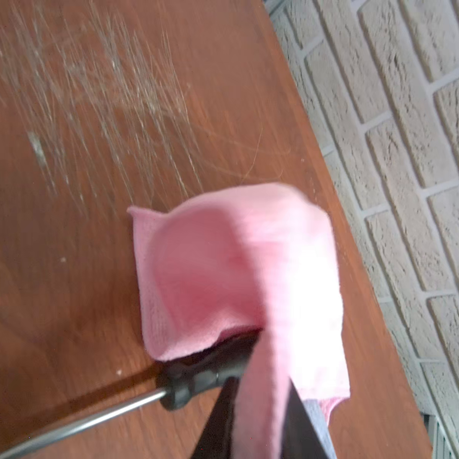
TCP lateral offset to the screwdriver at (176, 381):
left by 1.7 in
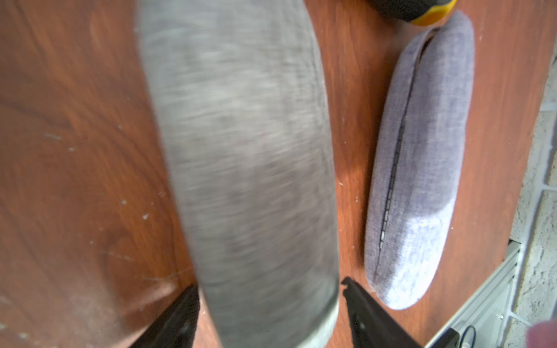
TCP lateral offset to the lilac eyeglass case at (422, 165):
right by 2.9 in
